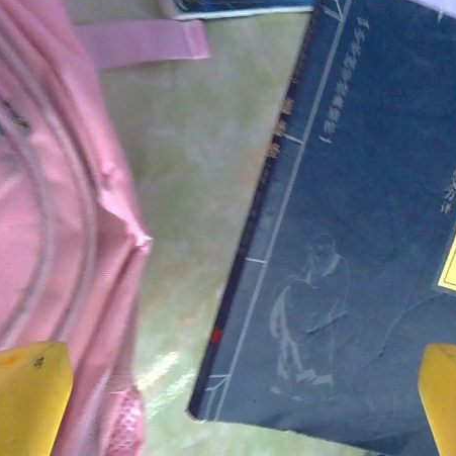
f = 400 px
the pink strap offset from gripper (L/R) (centimetres; count left as positive): +7.9
fingers to the pink strap forward along the gripper's axis (centimetres): 19.8
Image up/down needed from the gripper's centerline for the pink strap: up
